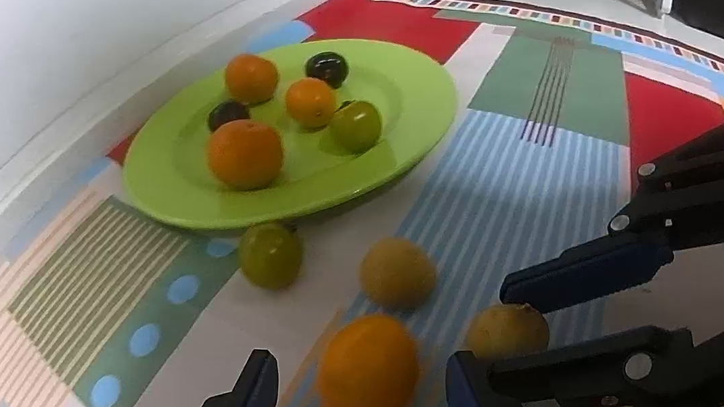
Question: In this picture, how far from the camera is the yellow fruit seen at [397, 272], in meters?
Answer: The camera is 0.150 meters from the yellow fruit seen at [397, 272].

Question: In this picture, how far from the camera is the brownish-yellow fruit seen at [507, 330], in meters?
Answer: The camera is 0.122 meters from the brownish-yellow fruit seen at [507, 330].

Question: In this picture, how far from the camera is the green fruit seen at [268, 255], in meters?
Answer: The camera is 0.166 meters from the green fruit seen at [268, 255].

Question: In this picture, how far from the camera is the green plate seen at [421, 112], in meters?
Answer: The camera is 0.233 meters from the green plate seen at [421, 112].

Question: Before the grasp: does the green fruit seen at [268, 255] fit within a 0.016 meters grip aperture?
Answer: nope

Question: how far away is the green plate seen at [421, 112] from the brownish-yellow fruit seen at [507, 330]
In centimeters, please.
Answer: approx 15.5 centimeters

